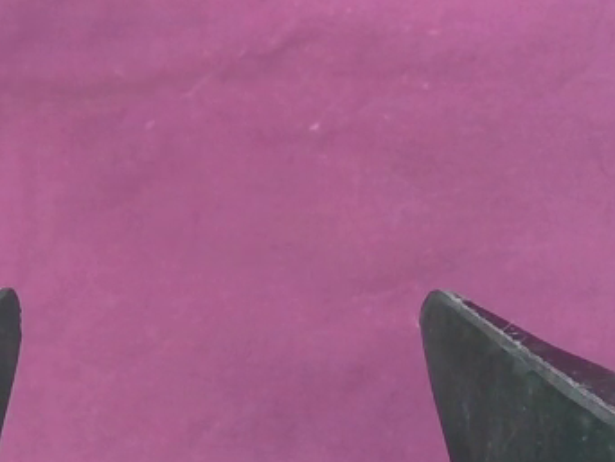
Kindly provide the distance between pixel <518, 106> and pixel <105, 355>. [mm] No need to be exact. Answer in a sentence.
A string stretched from pixel <518, 106> to pixel <105, 355> would measure 199 millimetres.
In this picture, how far from the camera is pixel <71, 164>? [mm] No need to be exact. Tell me briefly.
The distance from the camera to pixel <71, 164> is 310 millimetres.
Farther one, pixel <455, 367> or pixel <579, 60>? Answer in a sentence.
In terms of distance to the camera, between pixel <455, 367> and pixel <579, 60> the larger belongs to pixel <579, 60>.
At what distance from the camera does pixel <105, 355> appear? [mm] No need to be exact. Answer in a sentence.
The estimated depth of pixel <105, 355> from the camera is 308 millimetres.
Estimate the distance from the camera to pixel <117, 211>. [mm] No need to be exact. Tell me briefly.
Pixel <117, 211> sits 305 millimetres from the camera.
Camera distance of pixel <518, 106>? [mm] No need to be exact. Tell me briefly.
The scene depth at pixel <518, 106> is 270 millimetres.
Range to pixel <599, 67>? [mm] No need to be exact. Tell me briefly.
The z-distance from the camera to pixel <599, 67> is 264 millimetres.
Compute the norm of the vector from pixel <599, 67> to pixel <455, 367>. [mm] No need to be exact. Tell me briefly.
The straight-line distance between pixel <599, 67> and pixel <455, 367> is 174 millimetres.
